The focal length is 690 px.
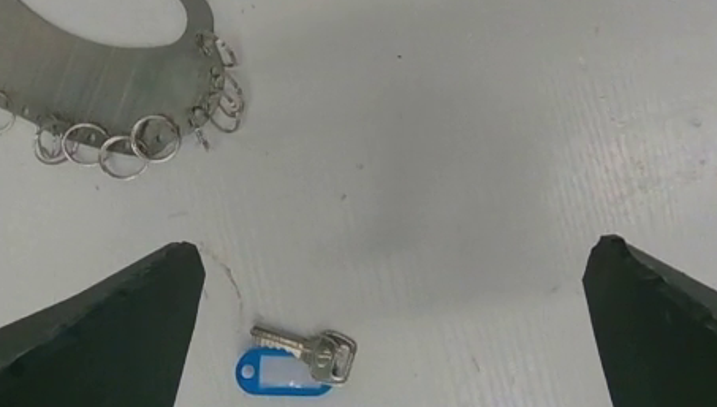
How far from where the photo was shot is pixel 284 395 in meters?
0.339

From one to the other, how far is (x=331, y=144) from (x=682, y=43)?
16.8 centimetres

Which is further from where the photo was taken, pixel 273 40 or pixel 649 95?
pixel 273 40

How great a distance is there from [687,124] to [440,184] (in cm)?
11.6

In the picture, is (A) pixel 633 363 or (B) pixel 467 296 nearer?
(A) pixel 633 363

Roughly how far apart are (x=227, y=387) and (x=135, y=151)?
0.127 m

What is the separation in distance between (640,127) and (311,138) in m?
0.154

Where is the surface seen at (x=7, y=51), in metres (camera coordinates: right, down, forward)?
(-0.179, -0.078, 0.354)

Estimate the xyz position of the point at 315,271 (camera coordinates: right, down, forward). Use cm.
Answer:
(-2.0, 3.3, 33.8)

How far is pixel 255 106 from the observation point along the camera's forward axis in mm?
335

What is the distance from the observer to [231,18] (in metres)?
0.332

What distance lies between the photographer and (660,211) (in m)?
0.306

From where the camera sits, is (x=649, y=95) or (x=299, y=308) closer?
(x=649, y=95)

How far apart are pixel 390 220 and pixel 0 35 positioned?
0.724 feet

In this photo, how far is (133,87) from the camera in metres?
0.345

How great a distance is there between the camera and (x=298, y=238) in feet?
1.109

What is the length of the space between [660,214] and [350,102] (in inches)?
6.04

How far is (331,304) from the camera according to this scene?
339 mm

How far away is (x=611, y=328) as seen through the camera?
0.130m

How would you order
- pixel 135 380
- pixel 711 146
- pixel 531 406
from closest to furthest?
pixel 135 380
pixel 711 146
pixel 531 406

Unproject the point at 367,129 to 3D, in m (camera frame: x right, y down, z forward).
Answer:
(0.005, -0.036, 0.326)

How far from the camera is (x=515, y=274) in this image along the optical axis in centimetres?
32.1

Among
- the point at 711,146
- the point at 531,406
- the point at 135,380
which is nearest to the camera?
the point at 135,380
